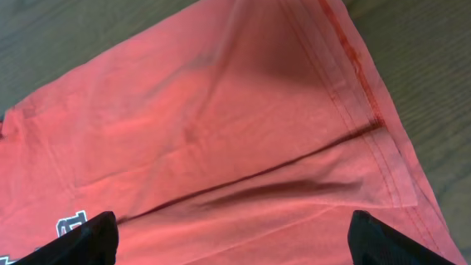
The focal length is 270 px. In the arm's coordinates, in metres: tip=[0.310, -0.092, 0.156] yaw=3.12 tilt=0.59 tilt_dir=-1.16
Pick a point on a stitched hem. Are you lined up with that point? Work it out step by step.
Stitched hem: at (358, 77)
Going straight down, the gripper lands at: (280, 189)
Error right in the image ≈ 0.072 m
Error up in the image ≈ 0.103 m
Image right, in the arm's axes = (cos(yaw), sin(yaw)) = (cos(3.12), sin(3.12)) = (-1.000, 0.022)
Image up, in the arm's axes = (-sin(yaw), cos(yaw)) = (-0.022, -1.000)
Move = error right × image right + error up × image up = 0.072 × (-1.000, 0.022) + 0.103 × (-0.022, -1.000) = (-0.074, -0.101) m
New position = tip + move = (0.310, -0.092) + (-0.074, -0.101) = (0.236, -0.193) m
Length of the move = √((-0.074)² + (-0.101)²) = 0.125 m
Lined up (within 0.02 m)? 0.125 ≥ 0.02, so no
